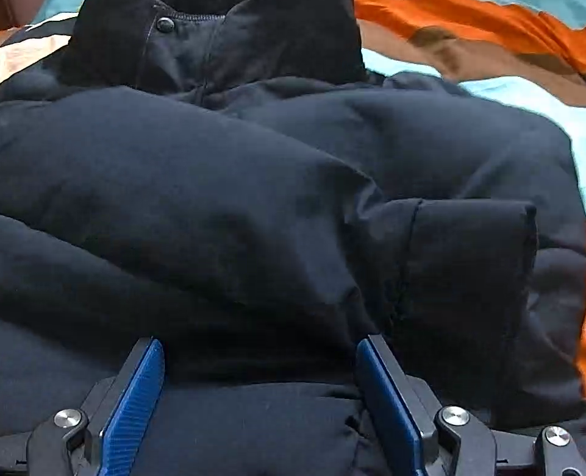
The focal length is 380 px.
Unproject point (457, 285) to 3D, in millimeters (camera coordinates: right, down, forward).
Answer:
(50, 14, 105)

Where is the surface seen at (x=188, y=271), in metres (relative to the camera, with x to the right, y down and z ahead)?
(-0.031, 0.010, 0.107)

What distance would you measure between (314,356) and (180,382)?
0.043m

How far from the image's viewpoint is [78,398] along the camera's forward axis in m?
0.091

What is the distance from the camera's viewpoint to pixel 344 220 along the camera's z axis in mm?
119

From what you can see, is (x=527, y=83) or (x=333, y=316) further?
(x=527, y=83)

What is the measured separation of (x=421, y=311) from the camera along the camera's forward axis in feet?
0.359

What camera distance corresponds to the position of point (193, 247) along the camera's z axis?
0.108m

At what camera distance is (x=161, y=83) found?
0.238 metres

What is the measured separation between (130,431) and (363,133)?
0.454ft

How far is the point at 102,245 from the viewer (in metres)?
0.109

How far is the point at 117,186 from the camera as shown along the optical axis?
0.373 feet

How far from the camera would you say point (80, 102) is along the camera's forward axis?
0.457ft

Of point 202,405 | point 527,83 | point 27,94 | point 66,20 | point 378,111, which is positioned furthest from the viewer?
point 66,20

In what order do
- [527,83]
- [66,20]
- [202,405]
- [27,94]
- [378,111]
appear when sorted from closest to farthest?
[202,405] → [378,111] → [27,94] → [527,83] → [66,20]

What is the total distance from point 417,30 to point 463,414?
1.597 feet

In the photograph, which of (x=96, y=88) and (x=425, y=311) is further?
(x=96, y=88)

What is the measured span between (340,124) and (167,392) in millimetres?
125

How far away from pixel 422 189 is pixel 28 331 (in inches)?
6.01

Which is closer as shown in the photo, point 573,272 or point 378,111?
point 573,272

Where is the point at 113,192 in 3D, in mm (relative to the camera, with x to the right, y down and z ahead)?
(-59, -15, 113)

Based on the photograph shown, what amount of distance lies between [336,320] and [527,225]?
65 mm

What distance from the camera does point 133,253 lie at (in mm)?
108
